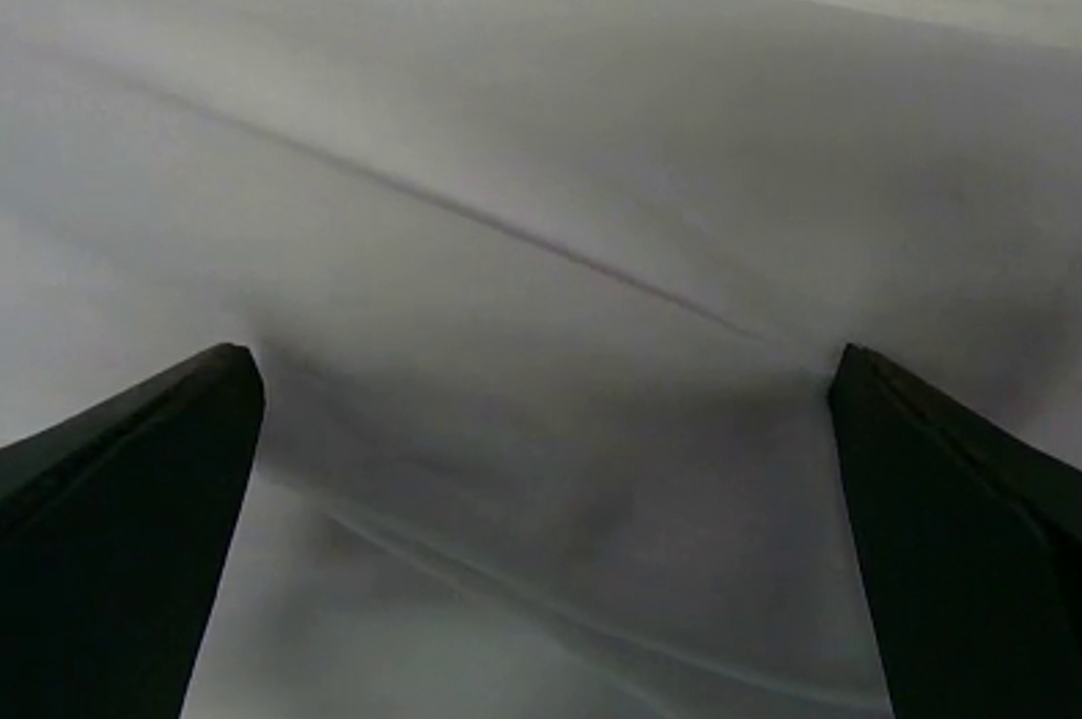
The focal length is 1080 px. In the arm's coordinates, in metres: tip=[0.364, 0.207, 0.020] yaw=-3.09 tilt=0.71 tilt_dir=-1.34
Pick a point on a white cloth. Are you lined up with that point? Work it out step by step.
White cloth: at (545, 226)
Going straight down, the gripper lands at: (554, 364)
Gap right in the picture ≈ -0.002 m
Gap up in the picture ≈ 0.021 m
Picture right, in the arm's axes = (cos(yaw), sin(yaw)) = (cos(-3.09), sin(-3.09)) = (-0.999, -0.052)
Picture up, in the arm's axes = (-sin(yaw), cos(yaw)) = (0.052, -0.999)
Move = gap right × picture right + gap up × picture up = -0.002 × (-0.999, -0.052) + 0.021 × (0.052, -0.999) = (0.003, -0.021) m
Goal = tip + move = (0.364, 0.207) + (0.003, -0.021) = (0.367, 0.186) m
Distance to move = √(0.003² + (-0.021)²) = 0.021 m
Lined up (within 0.02 m)? 0.021 ≥ 0.02, so no
